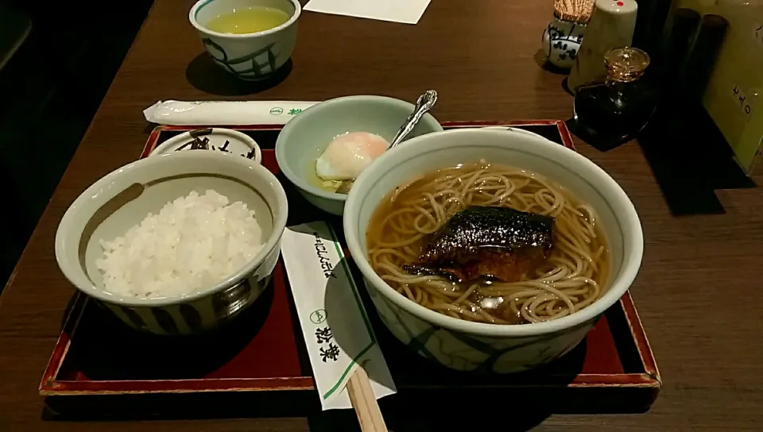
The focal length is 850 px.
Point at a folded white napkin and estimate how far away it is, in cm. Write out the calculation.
Location: (224, 112)
Edges: (143, 113), (316, 102)
Span in pixels = √((316 − 143)² + (113 − 102)²) = 173 px
Actual span ≈ 15.5 cm
Depth = focal length × actual span ÷ span in pixels = 850 × 15.5 ÷ 173 = 76.2 cm
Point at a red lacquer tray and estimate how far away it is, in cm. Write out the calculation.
Location: (288, 364)
Edges: (54, 349), (650, 349)
Span in pixels = 650 − 54 = 596 px
Actual span ≈ 37.7 cm
Depth = focal length × actual span ÷ span in pixels = 850 × 37.7 ÷ 596 = 53.8 cm
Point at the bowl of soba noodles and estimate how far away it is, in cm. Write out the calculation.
Location: (491, 245)
Edges: (346, 229), (639, 264)
Span in pixels = √((639 − 346)² + (264 − 229)²) = 295 px
Actual span ≈ 18.9 cm
Depth = focal length × actual span ÷ span in pixels = 850 × 18.9 ÷ 295 = 54.5 cm
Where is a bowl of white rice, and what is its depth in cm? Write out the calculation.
Location: (175, 239)
Edges: (59, 263), (286, 217)
Span in pixels = √((286 − 59)² + (263 − 217)²) = 232 px
Actual span ≈ 15.7 cm
Depth = focal length × actual span ÷ span in pixels = 850 × 15.7 ÷ 232 = 57.5 cm
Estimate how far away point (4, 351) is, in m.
0.560
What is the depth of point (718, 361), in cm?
55.1
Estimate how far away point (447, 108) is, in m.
0.788
